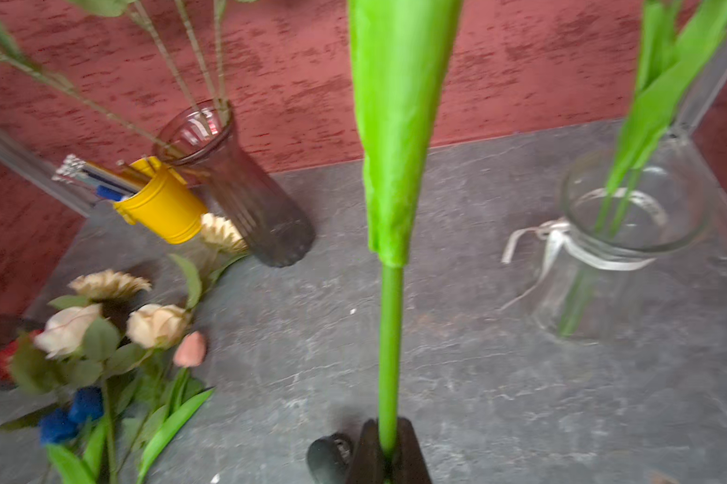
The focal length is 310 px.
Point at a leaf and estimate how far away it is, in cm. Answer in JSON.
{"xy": [192, 276], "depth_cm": 48.2}
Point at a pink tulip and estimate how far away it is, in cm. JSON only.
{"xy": [192, 349], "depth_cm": 43.1}
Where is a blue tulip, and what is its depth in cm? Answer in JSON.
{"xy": [58, 428], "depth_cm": 40.8}
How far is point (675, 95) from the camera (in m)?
0.192
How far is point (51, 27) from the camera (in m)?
0.450
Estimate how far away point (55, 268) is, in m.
0.638
